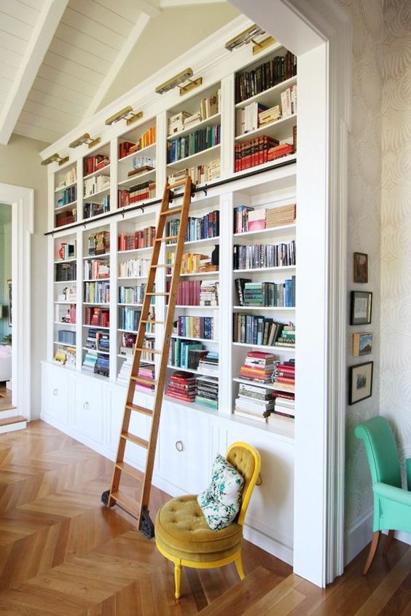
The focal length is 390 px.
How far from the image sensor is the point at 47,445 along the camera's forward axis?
4.28 meters

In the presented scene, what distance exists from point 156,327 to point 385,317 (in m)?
1.88

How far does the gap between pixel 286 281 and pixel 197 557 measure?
67.1 inches

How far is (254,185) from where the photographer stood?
8.92 ft

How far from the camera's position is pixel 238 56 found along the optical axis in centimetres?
279

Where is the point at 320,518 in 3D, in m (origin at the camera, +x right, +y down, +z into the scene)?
(0.61, 1.11, 2.08)

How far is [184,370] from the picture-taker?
3.40 meters

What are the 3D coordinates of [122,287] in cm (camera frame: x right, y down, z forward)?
(-85, -21, 402)

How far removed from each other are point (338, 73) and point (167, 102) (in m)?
1.71

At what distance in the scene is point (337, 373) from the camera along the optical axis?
2.12 metres

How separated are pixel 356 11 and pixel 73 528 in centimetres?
375

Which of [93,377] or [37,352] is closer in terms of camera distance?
[93,377]

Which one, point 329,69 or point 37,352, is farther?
point 37,352

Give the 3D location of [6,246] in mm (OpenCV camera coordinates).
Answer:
(-4449, -1375, 8766)

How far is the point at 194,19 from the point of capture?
337 centimetres

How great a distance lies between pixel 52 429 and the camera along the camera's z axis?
477 centimetres

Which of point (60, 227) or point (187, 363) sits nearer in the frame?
point (187, 363)

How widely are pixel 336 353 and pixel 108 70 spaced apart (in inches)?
155

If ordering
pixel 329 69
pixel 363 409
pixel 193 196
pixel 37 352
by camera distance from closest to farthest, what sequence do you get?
1. pixel 329 69
2. pixel 363 409
3. pixel 193 196
4. pixel 37 352

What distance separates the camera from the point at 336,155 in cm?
210

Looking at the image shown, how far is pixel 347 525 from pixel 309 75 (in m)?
2.56

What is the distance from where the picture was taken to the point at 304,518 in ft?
7.06

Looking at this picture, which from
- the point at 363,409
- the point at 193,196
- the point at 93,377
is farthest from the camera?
the point at 93,377
